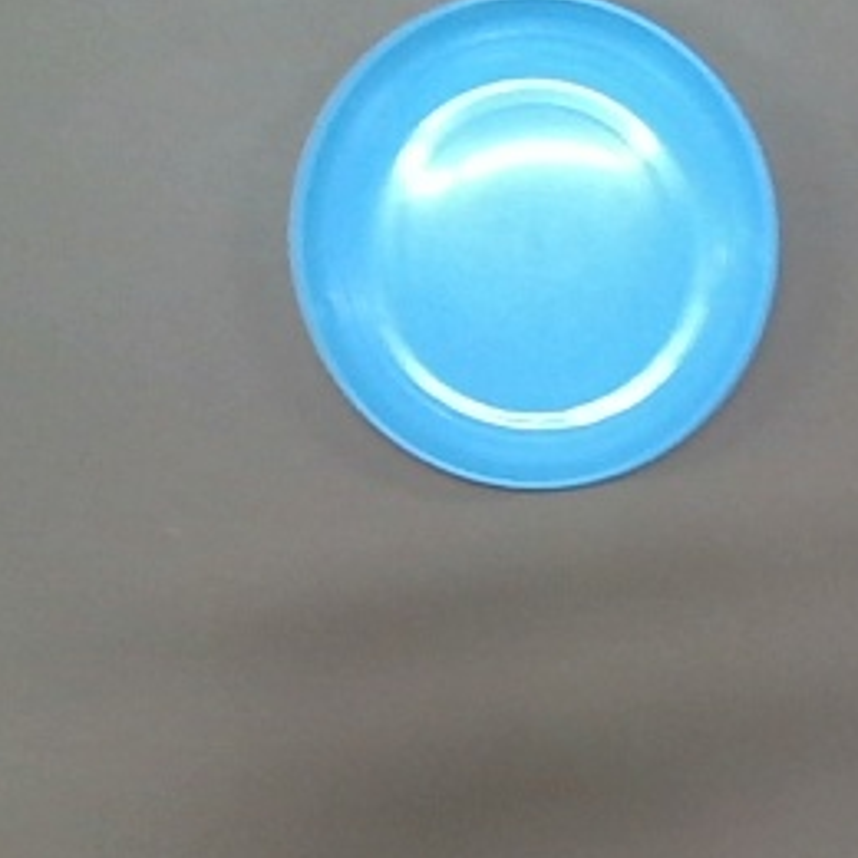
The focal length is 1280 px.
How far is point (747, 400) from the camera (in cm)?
56.7
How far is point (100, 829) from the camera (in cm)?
60.4
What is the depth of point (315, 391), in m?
0.56
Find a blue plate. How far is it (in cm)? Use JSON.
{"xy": [536, 196], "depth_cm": 53.4}
